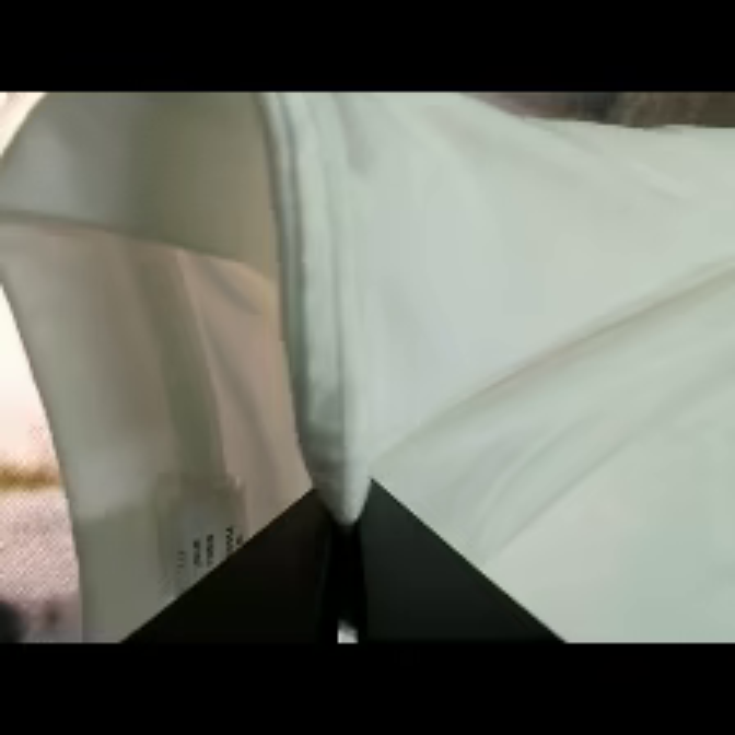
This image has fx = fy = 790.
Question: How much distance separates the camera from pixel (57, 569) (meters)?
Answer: approximately 0.196 m

